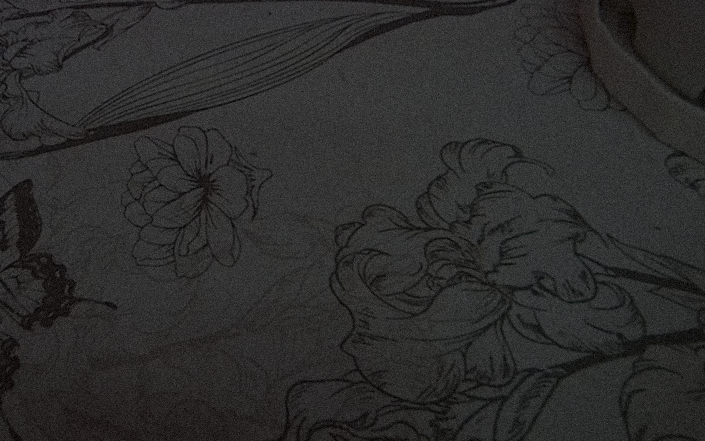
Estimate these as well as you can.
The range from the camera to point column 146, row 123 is 22.9 cm.
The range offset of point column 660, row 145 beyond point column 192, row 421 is 8.4 cm.
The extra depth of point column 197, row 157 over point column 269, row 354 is 3.8 cm.
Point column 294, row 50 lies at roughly 26.4 cm from the camera.
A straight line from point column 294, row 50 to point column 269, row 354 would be 13.5 cm long.
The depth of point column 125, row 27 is 26.0 cm.
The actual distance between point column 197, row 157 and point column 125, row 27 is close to 8.8 cm.
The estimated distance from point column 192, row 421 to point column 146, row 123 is 11.4 cm.
